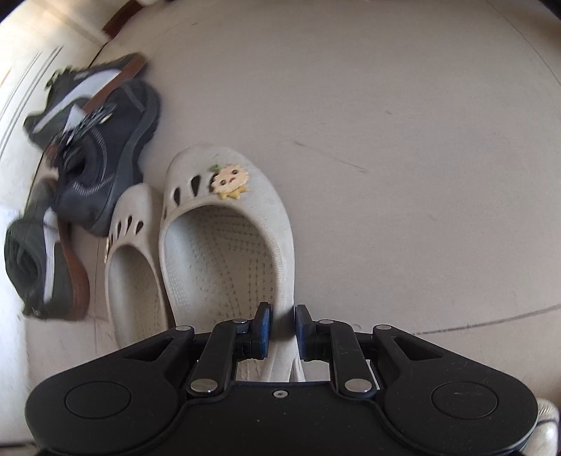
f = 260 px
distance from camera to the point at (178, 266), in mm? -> 155 millimetres
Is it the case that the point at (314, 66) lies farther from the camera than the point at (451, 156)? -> Yes
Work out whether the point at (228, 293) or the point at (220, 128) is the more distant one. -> The point at (220, 128)
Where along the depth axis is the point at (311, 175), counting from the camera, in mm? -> 186 millimetres
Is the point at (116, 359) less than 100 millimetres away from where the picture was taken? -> Yes
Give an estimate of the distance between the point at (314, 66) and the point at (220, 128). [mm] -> 111 millimetres
